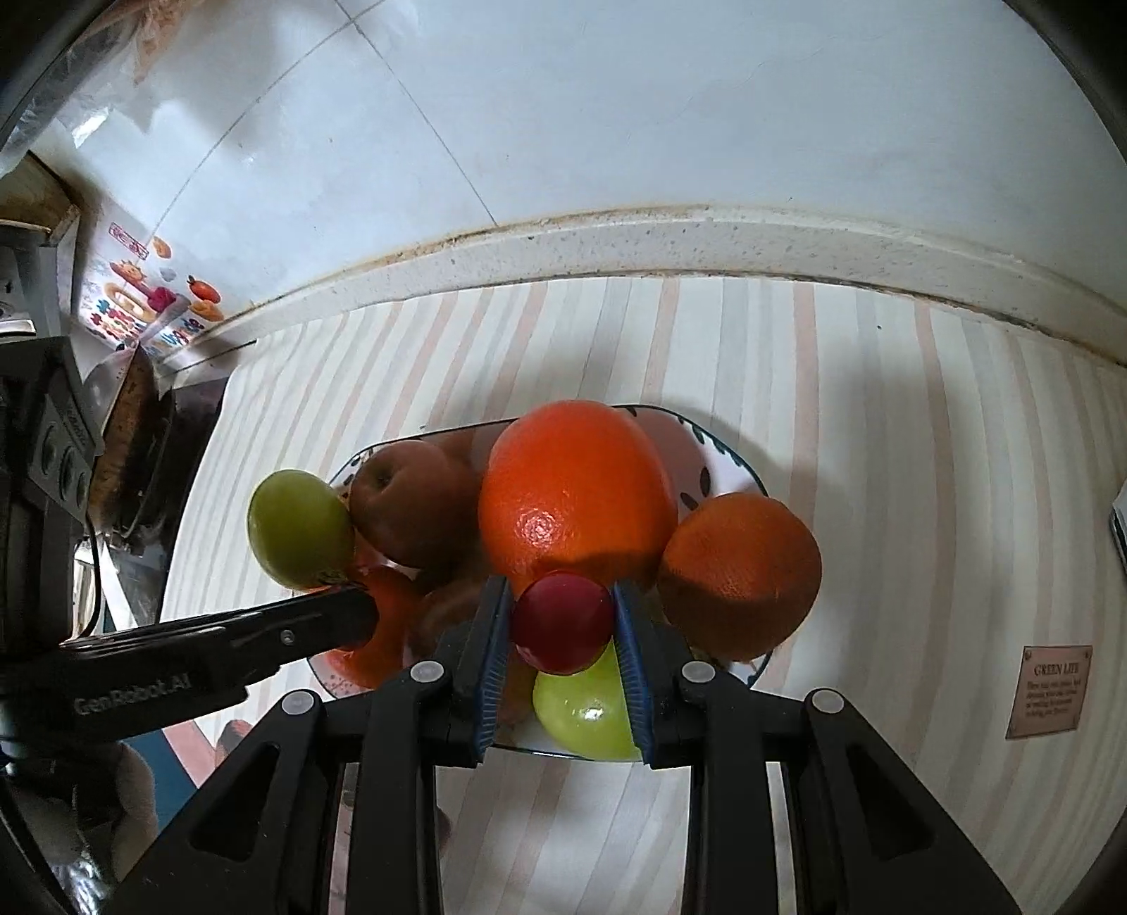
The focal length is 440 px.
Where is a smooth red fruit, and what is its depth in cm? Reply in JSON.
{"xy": [560, 622], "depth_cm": 10.9}
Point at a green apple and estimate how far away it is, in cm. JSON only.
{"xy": [583, 711], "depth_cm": 12.7}
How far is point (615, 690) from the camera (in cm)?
12.6
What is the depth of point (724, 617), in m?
0.12
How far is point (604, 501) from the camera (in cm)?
13.9
